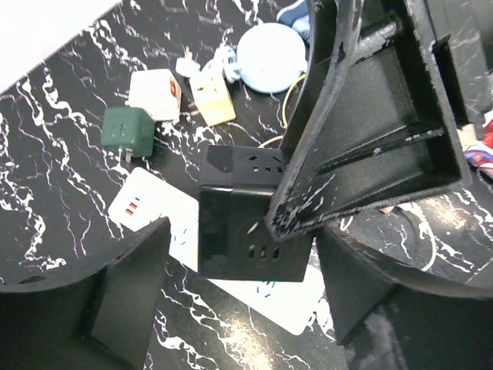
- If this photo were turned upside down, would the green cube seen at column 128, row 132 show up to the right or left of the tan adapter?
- Right.
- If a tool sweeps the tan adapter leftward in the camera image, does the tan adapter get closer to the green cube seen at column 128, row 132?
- Yes.
